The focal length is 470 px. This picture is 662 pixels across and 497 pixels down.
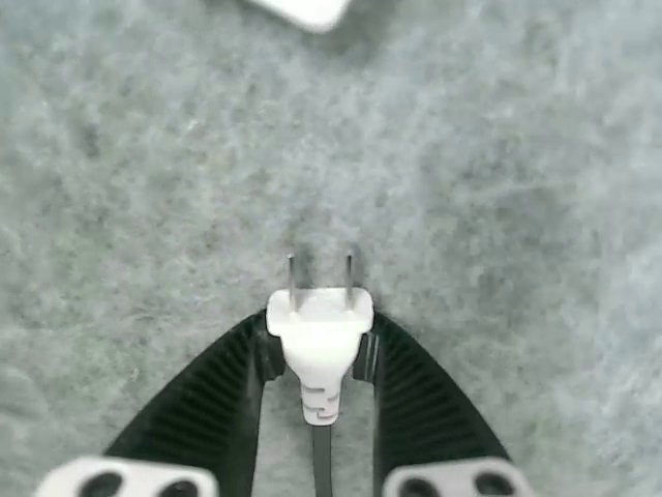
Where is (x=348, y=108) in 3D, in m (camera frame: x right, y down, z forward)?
(0.002, -0.029, 0.097)

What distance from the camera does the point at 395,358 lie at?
0.107m

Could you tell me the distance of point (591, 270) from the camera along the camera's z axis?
113 millimetres

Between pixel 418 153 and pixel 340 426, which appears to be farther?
pixel 340 426

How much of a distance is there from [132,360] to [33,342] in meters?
0.026

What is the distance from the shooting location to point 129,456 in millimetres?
77

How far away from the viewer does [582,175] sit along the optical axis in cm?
10.3

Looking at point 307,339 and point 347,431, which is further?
point 347,431

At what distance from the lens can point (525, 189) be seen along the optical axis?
10.4cm

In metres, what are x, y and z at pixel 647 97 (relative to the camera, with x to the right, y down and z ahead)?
(0.063, -0.031, 0.095)

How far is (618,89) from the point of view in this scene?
0.311ft

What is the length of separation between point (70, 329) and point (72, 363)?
1.1 cm

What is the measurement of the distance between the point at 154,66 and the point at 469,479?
94 mm

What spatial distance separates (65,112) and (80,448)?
0.100m

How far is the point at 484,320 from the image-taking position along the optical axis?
11.9 cm

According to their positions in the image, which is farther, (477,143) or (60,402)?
(60,402)

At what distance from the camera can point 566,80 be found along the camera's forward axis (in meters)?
0.094

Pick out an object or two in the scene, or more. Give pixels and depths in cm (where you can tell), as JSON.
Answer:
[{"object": "white outlet socket", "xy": [301, 10]}, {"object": "white two-prong plug", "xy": [318, 329], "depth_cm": 10.8}]
